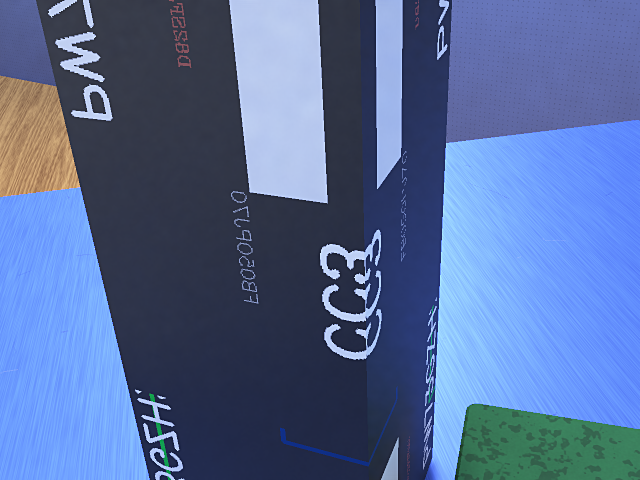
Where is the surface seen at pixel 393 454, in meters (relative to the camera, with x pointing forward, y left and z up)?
(0.199, -0.020, -0.059)

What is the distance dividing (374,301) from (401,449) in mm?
71

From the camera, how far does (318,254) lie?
0.148 meters

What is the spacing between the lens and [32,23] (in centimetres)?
330.0

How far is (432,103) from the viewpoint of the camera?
0.179 meters

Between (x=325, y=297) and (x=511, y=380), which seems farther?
(x=511, y=380)

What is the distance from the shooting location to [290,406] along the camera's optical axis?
0.174m

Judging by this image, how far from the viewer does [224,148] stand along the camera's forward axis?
14.4cm

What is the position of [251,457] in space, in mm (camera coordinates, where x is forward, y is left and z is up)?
(189, 18, -56)

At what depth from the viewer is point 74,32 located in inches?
5.67

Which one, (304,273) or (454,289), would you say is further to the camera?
(454,289)

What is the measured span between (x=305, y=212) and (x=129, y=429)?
0.176 meters

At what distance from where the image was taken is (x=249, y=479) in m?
0.194

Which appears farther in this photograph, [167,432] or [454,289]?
[454,289]

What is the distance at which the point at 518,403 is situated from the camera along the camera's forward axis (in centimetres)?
28.6

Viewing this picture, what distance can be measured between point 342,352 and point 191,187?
1.90 inches

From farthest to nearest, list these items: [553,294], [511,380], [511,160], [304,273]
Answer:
[511,160], [553,294], [511,380], [304,273]

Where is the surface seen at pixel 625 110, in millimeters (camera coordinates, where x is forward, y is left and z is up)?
(2108, -883, 374)

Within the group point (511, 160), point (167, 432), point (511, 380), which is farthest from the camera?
point (511, 160)

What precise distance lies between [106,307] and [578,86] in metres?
2.048

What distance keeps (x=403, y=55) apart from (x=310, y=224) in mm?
39

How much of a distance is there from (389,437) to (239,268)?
6.6 centimetres

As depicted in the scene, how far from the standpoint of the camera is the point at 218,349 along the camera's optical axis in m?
0.174
